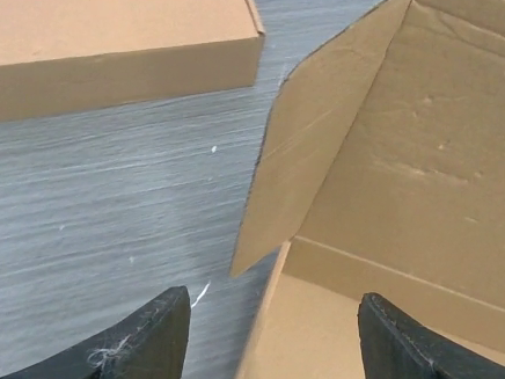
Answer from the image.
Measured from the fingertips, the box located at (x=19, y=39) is 28.0 cm away.
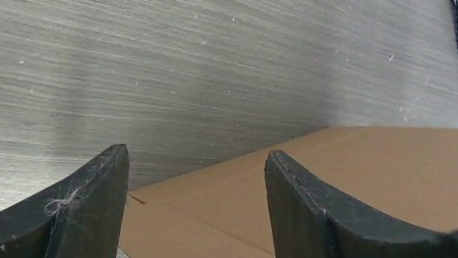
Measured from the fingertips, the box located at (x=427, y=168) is 17.7 cm away.
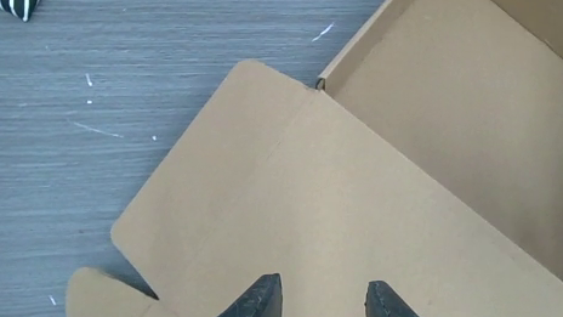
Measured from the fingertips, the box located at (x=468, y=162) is 27.5 cm away.
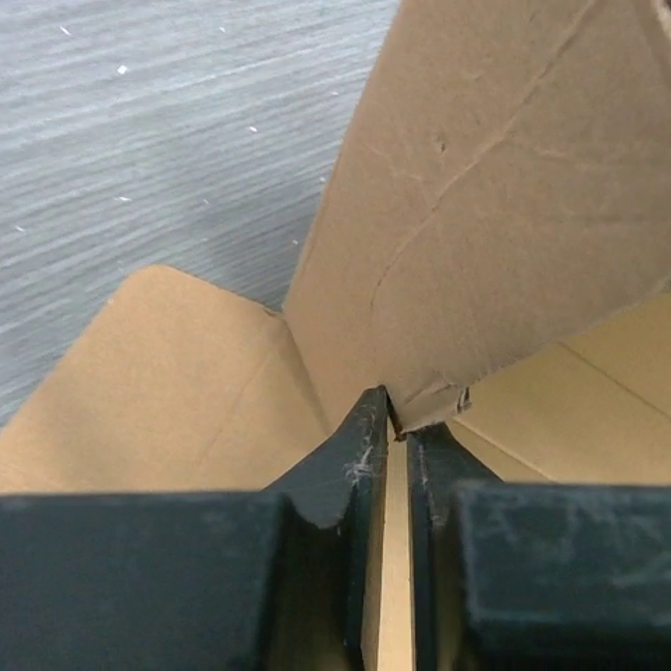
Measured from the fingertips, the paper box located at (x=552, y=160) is 8.3 cm away.
